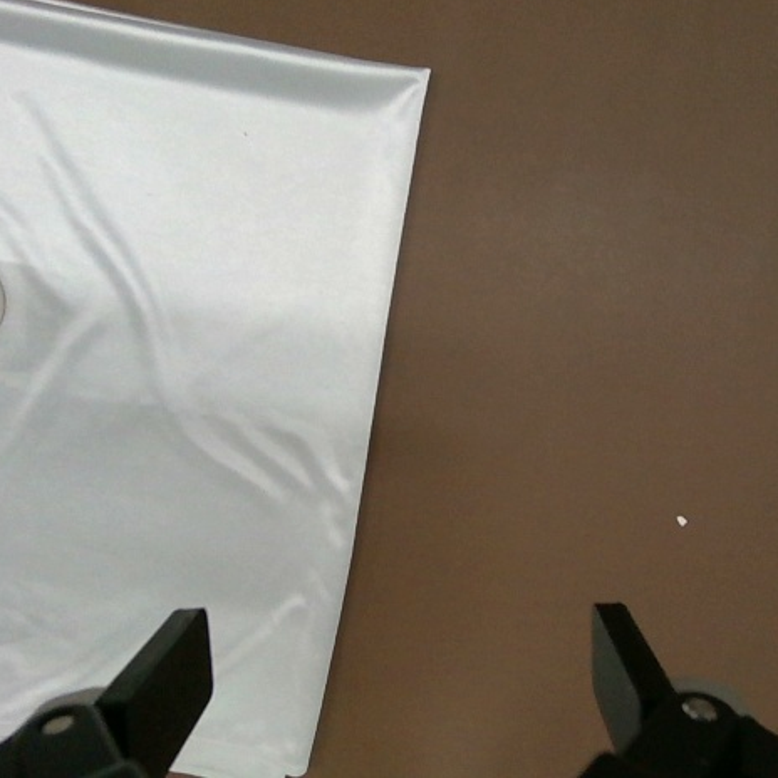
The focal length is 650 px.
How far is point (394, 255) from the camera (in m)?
0.577
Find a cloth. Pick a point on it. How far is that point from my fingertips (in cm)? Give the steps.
Where the fingertips would meet: pixel (403, 614), depth ≈ 16.4 cm
Cloth: pixel (180, 198), depth ≈ 57.1 cm
Forward = object depth - fingertip depth = 57.1 - 16.4 = 40.7 cm
Right of the fingertips ≈ -22.5 cm
Down from the fingertips ≈ -21.9 cm
Straight-line distance = √(forward² + right² + down²) = √(40.7² + (-22.5)² + (-21.9)²) = 51.4 cm
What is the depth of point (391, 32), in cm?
55.0
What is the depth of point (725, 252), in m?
0.574
